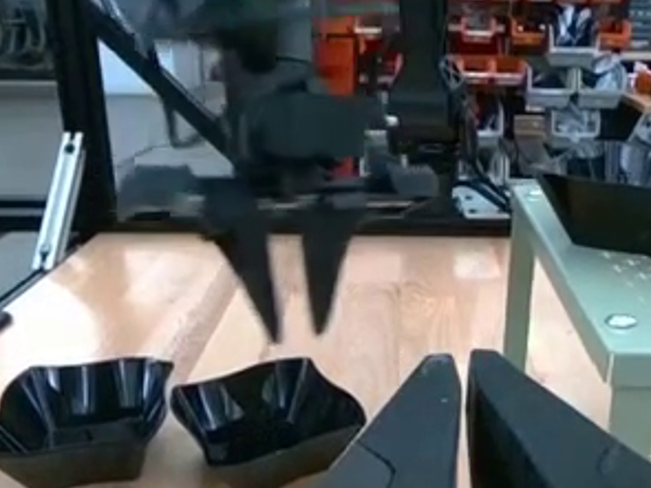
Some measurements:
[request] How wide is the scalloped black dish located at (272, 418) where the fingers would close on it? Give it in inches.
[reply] 3.2 inches.
